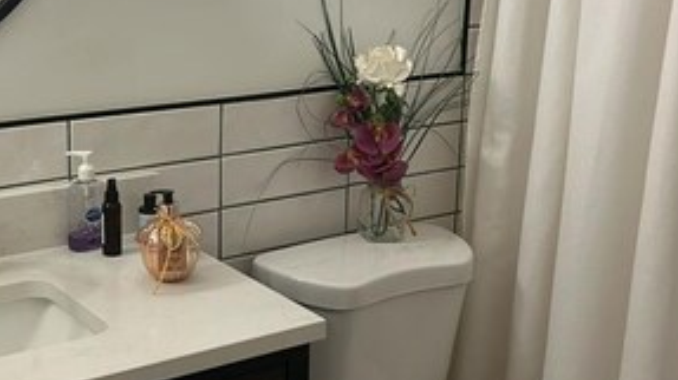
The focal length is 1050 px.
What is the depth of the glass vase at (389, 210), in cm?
198.5
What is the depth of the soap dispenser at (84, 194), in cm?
174.6
